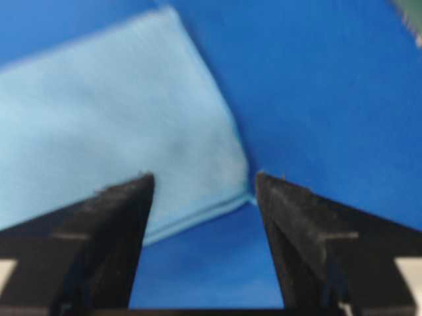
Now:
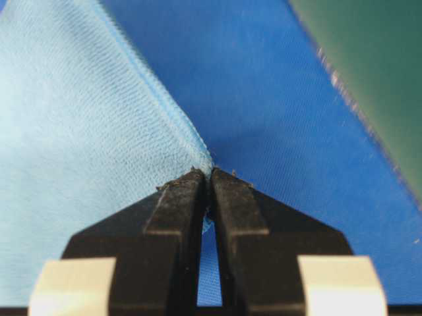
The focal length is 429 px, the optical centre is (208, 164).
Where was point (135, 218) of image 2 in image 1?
on the gripper
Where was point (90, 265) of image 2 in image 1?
on the gripper
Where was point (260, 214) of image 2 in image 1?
on the gripper
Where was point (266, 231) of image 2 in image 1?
on the gripper
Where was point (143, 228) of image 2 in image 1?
on the gripper
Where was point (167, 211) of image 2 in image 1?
on the gripper
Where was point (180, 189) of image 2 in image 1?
on the gripper
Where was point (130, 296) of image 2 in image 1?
on the gripper
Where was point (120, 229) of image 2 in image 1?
on the gripper
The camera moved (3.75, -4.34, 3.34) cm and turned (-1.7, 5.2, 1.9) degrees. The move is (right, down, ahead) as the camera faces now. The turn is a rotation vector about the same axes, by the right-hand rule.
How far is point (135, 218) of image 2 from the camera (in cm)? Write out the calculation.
Same point in image 1: it moves with the camera, so can't triangulate
Depth by eye: about 9.9 cm
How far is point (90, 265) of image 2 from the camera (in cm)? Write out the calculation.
Same point in image 1: it moves with the camera, so can't triangulate
Depth by eye: about 7.8 cm
